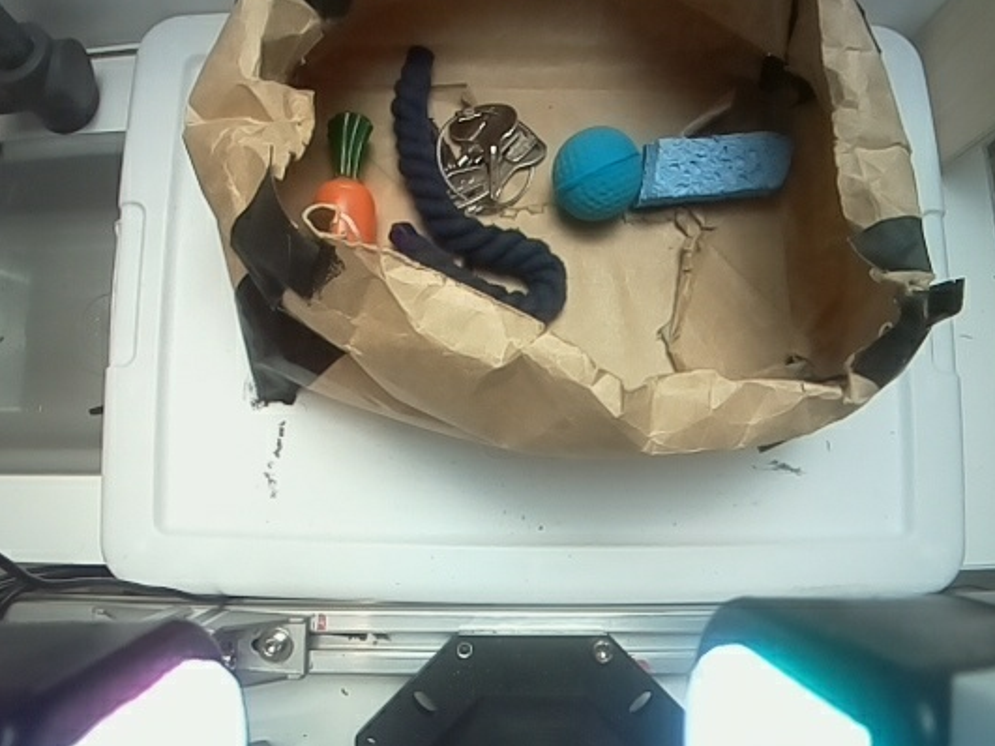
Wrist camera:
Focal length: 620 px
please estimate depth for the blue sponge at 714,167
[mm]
271 mm

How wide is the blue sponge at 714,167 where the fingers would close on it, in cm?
2.8 cm

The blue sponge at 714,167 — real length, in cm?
6.8 cm

